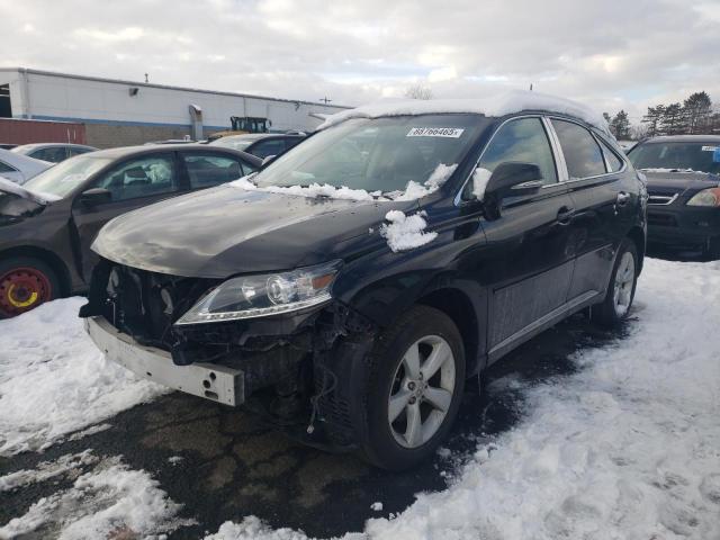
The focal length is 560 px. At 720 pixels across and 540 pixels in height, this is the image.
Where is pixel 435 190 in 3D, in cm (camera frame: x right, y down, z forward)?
(41, -43, 300)

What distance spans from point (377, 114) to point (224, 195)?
4.23 ft

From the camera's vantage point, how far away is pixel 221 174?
6.51 metres

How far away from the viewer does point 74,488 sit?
8.79 feet

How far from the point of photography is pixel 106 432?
3.16 m

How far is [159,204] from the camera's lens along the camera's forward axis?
3479 millimetres

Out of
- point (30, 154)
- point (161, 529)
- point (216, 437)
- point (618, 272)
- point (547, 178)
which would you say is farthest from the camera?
point (30, 154)

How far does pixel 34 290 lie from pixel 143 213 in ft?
8.65

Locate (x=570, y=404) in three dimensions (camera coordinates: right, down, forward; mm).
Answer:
(1318, 840, 3488)

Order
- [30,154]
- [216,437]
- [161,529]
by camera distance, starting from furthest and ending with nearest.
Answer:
1. [30,154]
2. [216,437]
3. [161,529]

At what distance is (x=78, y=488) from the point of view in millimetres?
2676

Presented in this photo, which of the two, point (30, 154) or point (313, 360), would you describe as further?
point (30, 154)

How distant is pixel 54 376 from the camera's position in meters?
3.71

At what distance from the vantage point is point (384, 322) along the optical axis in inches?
98.3

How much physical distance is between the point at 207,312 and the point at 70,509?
1134mm

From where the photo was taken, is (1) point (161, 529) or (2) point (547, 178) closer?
(1) point (161, 529)

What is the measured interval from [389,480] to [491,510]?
1.70ft

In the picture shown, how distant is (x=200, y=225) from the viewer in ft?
9.18

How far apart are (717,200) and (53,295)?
814 centimetres

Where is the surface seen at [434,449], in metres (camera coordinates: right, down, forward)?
(0.39, 0.94, 2.94)

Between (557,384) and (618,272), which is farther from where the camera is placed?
(618,272)

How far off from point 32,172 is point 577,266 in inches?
371

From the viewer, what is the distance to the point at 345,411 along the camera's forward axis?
8.04ft
